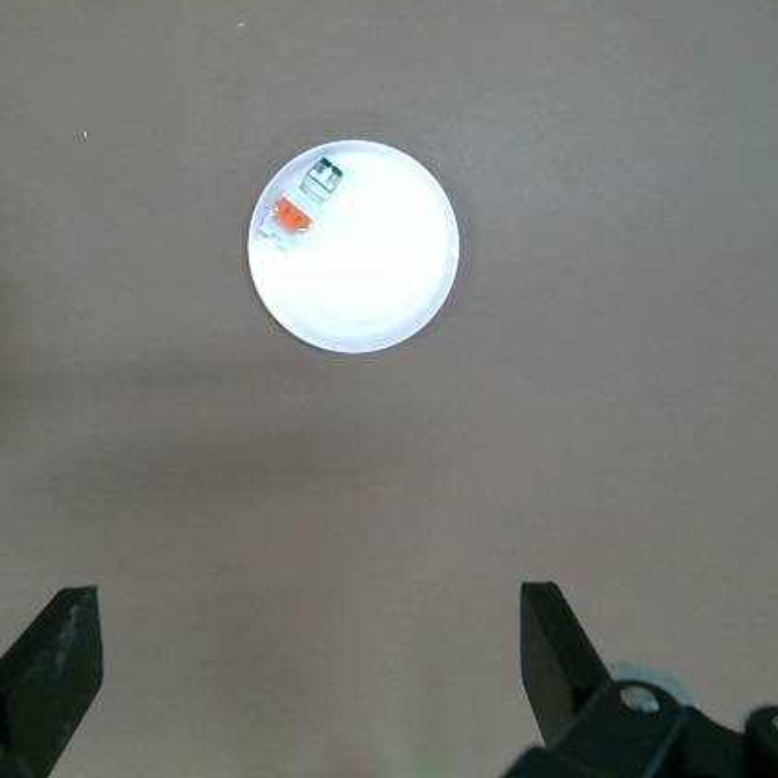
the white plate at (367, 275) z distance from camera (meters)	0.640
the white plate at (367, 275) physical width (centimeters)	18.5
